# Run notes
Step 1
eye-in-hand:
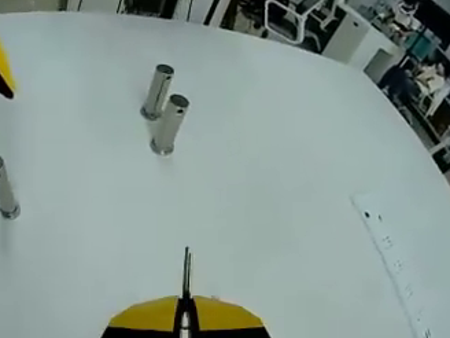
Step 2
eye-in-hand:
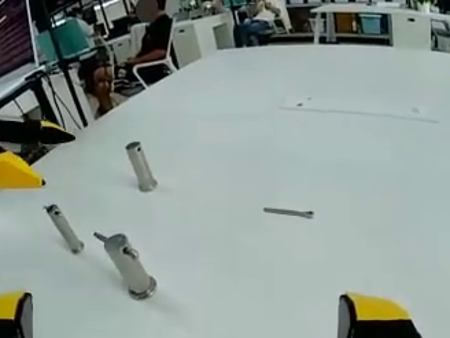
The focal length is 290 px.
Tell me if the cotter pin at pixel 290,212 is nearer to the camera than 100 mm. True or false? false
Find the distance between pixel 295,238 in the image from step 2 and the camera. 264 mm
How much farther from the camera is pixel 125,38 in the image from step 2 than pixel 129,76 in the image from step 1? 3202 mm
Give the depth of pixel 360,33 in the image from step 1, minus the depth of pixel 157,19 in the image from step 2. 548 mm
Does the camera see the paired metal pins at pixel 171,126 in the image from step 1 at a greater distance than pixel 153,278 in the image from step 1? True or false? true
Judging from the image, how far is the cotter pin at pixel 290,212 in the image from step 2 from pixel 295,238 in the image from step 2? 37 mm
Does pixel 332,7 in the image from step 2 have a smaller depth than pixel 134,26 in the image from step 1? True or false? false
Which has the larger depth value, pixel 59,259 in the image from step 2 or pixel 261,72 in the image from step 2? pixel 261,72 in the image from step 2
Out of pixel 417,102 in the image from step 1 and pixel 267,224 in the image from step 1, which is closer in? pixel 267,224 in the image from step 1
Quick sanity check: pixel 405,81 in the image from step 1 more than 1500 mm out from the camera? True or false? true
